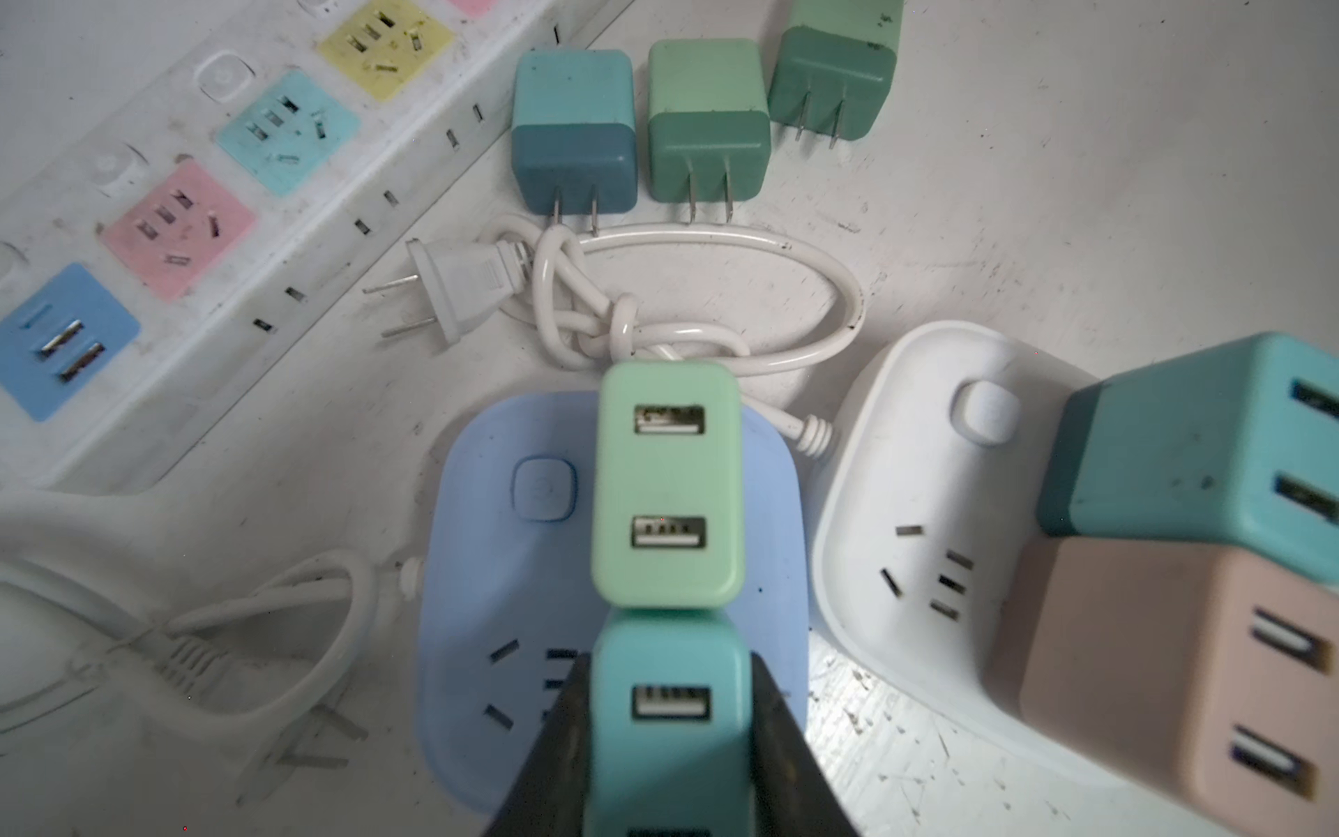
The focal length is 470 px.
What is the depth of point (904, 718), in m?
0.132
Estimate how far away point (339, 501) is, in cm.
14.2
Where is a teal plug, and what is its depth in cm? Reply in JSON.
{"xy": [648, 716], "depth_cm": 7.3}
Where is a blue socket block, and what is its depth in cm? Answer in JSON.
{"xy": [1197, 446], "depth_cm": 9.0}
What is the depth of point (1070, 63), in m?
0.181
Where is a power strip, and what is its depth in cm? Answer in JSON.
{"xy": [248, 257], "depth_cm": 13.8}
